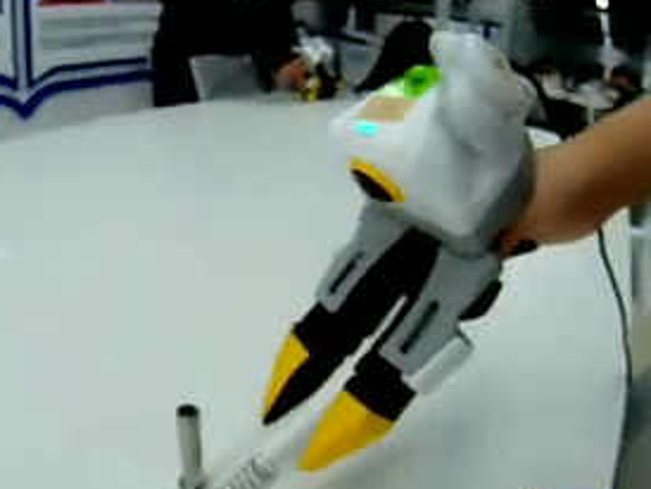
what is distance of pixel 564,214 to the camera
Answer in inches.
8.9 in

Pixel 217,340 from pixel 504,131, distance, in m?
0.270 m

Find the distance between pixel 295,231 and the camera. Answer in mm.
580 mm

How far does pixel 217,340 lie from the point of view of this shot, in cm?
37.3 cm

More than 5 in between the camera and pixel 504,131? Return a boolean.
true

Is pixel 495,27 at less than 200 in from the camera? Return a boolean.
true

